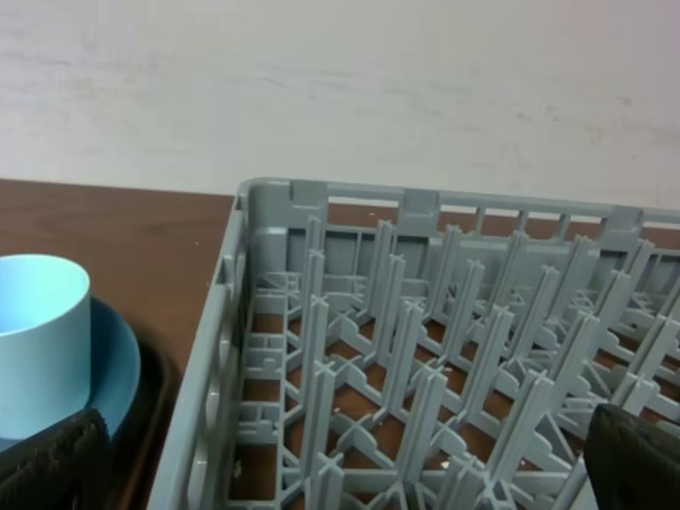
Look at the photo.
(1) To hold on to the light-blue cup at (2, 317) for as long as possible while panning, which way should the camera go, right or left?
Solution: left
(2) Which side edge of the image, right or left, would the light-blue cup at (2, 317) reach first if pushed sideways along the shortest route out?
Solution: left
